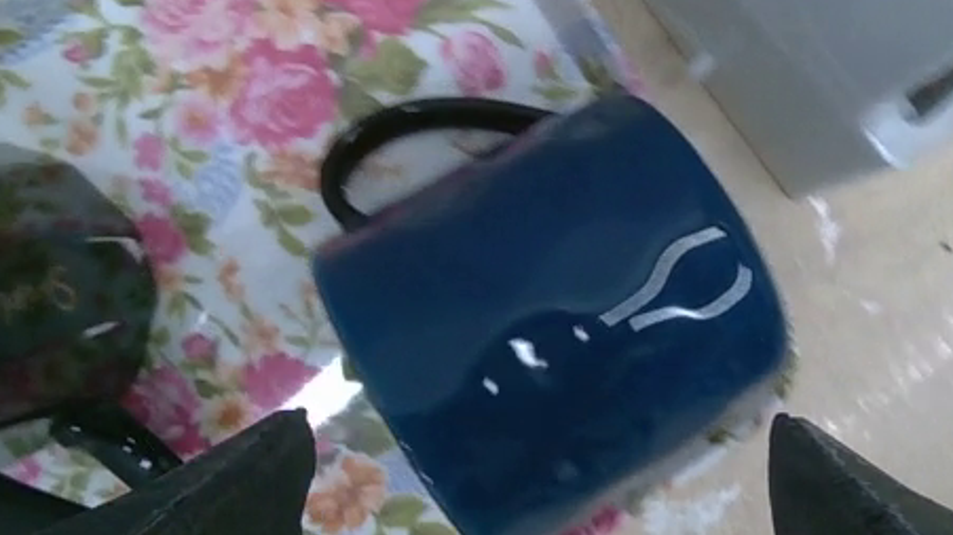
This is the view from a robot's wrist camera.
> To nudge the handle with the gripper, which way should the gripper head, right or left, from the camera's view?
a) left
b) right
a
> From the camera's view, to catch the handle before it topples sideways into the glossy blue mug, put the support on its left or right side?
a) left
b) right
b
